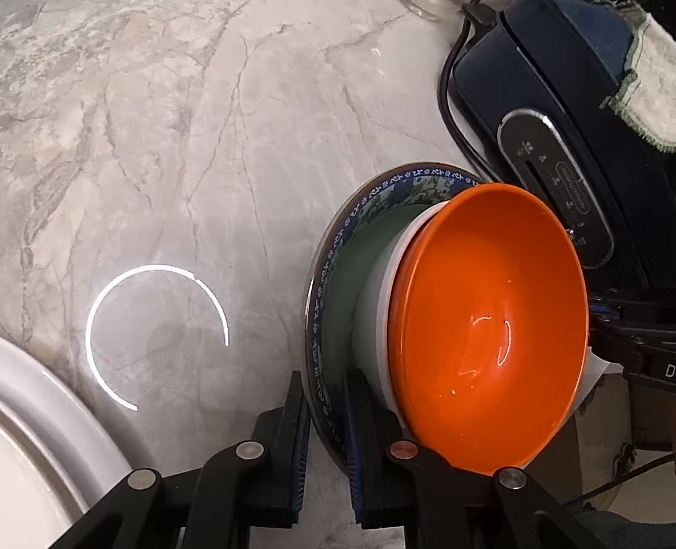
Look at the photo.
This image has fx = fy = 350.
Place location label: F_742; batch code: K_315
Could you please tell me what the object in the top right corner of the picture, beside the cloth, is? It is a dark blue appliance with a silver-edged control panel and a black cord.
Tell me by how much the dark blue appliance seen at x=566, y=115 is farther from the camera than the orange bowl seen at x=485, y=326. Answer in a sentence. The offset in depth of the dark blue appliance seen at x=566, y=115 relative to the orange bowl seen at x=485, y=326 is 5.0 centimeters.
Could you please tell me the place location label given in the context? The label is F_742.
The white bowl seen at x=371, y=315 — depth? Answer in a sentence. The depth at the white bowl seen at x=371, y=315 is 10.8 centimeters.
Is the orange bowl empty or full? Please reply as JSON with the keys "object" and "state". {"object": "orange bowl", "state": "empty"}
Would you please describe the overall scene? A black gripper reaches over a grey marble-look surface towards a stack of bowls with an orange one on top. White dishware is partly visible at the lower left, and a dark blue appliance with a cloth on it sits at the upper right. A curved line of light is reflected on the surface.
